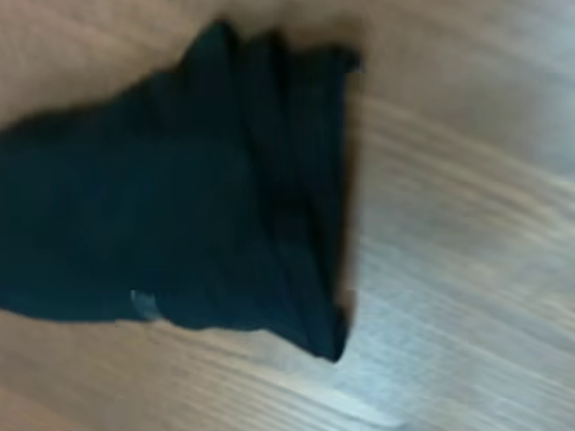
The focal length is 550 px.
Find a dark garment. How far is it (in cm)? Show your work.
Position in the image: (158, 195)
Opposite edges: (144, 317), (180, 63)
Apparent size = sqrt((180 - 144)**2 + (317 - 63)**2) = 257 px
Real size ~ 12.4 cm
Depth = focal length * real size / apparent size = 550 * 12.4 / 257 = 26.5 cm
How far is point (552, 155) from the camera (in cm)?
24.9
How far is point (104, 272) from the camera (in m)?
0.268
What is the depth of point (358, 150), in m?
0.269
